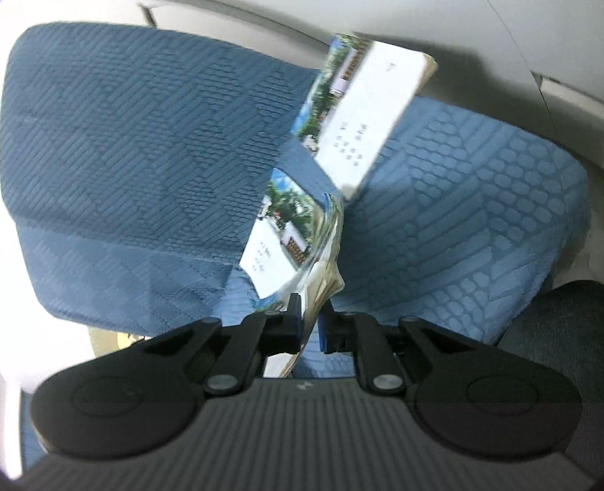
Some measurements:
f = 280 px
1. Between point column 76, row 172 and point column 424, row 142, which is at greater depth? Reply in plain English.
In this photo, of point column 76, row 172 and point column 424, row 142, the more distant one is point column 76, row 172.
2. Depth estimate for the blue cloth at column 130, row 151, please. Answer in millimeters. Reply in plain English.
The distance between the lens and the blue cloth at column 130, row 151 is 327 millimetres.
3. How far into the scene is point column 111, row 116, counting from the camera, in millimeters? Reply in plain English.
The estimated depth of point column 111, row 116 from the camera is 288 millimetres.
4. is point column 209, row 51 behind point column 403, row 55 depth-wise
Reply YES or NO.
YES
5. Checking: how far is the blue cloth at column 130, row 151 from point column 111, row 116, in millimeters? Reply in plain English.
Between the blue cloth at column 130, row 151 and point column 111, row 116, the distance is 59 millimetres.
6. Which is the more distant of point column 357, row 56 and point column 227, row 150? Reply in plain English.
Depth comparison of point column 357, row 56 and point column 227, row 150: the farther is point column 227, row 150.
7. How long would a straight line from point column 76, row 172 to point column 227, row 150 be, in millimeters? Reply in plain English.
As the crow flies, point column 76, row 172 to point column 227, row 150 is 237 millimetres.
